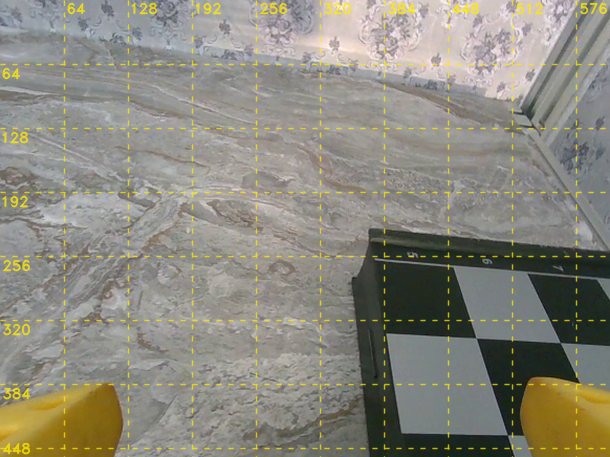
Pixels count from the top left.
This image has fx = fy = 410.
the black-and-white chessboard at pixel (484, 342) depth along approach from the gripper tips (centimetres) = 6.9
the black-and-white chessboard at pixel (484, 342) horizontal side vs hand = right
